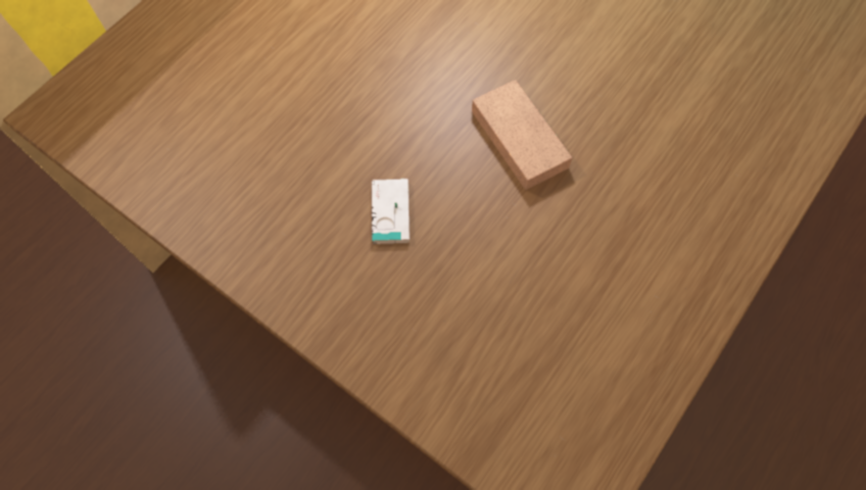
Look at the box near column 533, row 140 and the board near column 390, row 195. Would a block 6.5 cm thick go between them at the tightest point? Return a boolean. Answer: True
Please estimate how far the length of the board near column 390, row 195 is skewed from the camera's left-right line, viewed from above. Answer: ~88 degrees
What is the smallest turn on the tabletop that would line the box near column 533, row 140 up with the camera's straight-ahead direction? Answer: ~27 degrees
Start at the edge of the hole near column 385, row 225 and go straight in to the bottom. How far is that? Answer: ~0.3 cm
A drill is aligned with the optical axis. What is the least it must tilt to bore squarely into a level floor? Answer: ~23 degrees
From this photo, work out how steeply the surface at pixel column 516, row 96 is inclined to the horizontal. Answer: ~0 degrees
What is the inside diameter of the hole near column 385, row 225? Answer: ~2.5 cm
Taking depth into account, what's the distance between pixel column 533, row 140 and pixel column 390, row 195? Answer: ~21.8 cm
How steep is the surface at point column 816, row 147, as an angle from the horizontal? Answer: ~0 degrees
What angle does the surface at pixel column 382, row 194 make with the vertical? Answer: ~90 degrees
